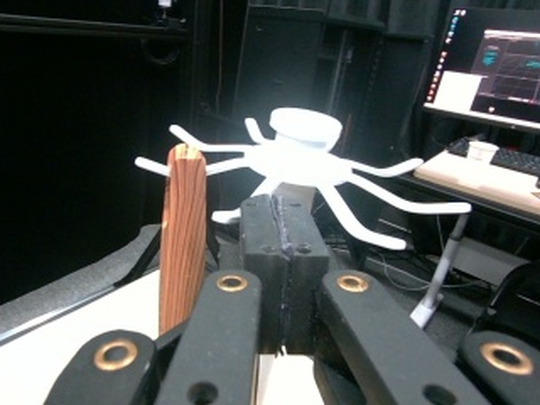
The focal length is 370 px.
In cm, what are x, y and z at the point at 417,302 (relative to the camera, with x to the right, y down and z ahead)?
(68.0, 46.6, 176.4)

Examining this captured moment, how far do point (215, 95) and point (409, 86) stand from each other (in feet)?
2.692

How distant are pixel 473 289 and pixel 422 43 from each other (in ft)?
3.984

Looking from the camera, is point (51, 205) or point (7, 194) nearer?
point (7, 194)

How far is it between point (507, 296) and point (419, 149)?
103.6 centimetres

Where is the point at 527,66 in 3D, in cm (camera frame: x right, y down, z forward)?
(85.1, -45.2, 129.2)

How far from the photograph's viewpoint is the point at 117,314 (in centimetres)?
60.4

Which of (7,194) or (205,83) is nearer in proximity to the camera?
(7,194)

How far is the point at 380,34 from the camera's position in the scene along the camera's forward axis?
1.776 meters

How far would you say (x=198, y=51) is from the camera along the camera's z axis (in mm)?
1384

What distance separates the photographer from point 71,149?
4.060ft

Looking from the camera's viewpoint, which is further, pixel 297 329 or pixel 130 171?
pixel 130 171

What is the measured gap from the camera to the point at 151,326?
1.942ft

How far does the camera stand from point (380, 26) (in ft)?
5.723

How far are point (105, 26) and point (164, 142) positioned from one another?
573mm

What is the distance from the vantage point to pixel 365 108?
1.903m

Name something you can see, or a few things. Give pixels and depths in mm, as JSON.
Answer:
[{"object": "monitor", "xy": [534, 71], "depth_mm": 1286}, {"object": "wooden handle", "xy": [181, 235], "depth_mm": 150}]

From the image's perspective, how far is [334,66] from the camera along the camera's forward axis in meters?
1.864
